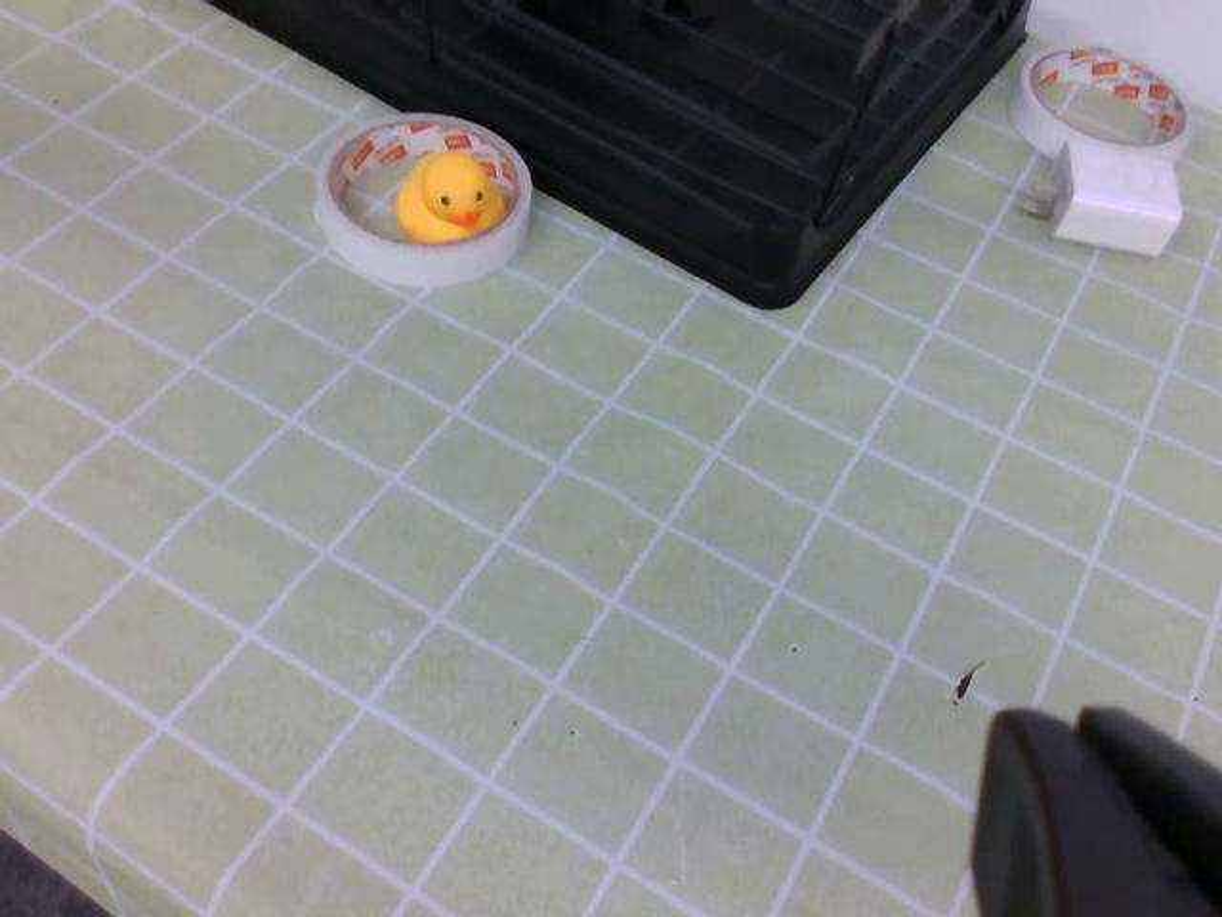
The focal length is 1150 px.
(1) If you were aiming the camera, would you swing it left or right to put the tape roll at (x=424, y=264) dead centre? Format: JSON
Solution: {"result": "left"}
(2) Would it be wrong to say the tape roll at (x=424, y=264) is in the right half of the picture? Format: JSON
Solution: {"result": "yes"}
